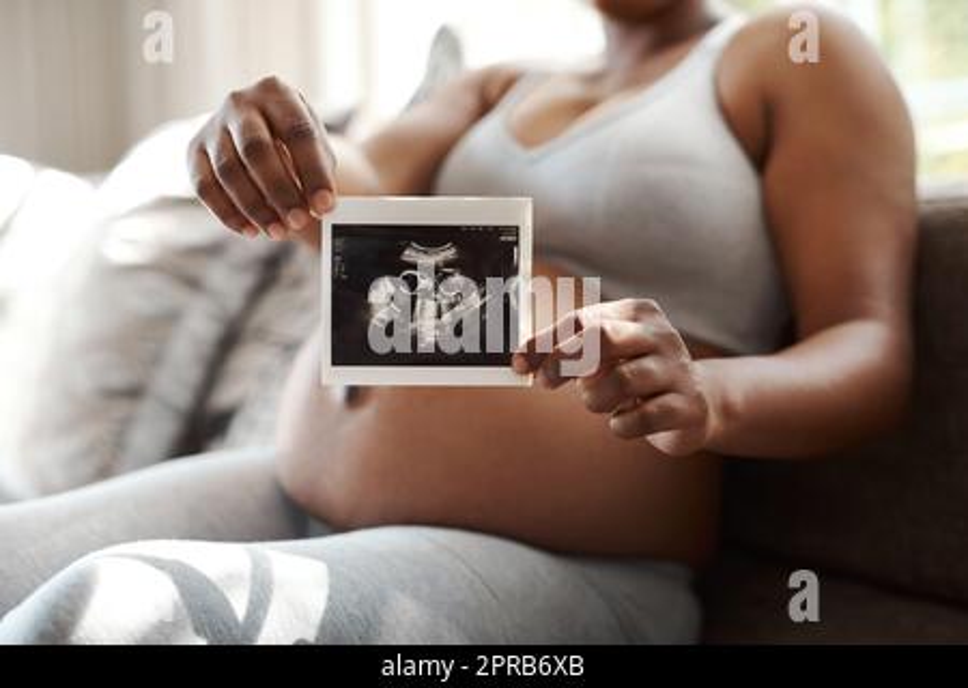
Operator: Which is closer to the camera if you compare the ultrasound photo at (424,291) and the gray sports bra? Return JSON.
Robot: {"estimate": "ultrasound photo"}
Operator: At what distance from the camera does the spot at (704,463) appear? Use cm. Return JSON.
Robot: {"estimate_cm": 114.6}
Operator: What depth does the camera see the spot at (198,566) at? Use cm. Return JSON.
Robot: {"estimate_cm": 95.7}
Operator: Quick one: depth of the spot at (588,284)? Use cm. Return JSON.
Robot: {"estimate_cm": 115.3}
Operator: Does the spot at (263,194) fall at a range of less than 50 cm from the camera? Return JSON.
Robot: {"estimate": false}
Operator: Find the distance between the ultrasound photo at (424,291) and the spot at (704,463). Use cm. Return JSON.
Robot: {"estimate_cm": 27.6}
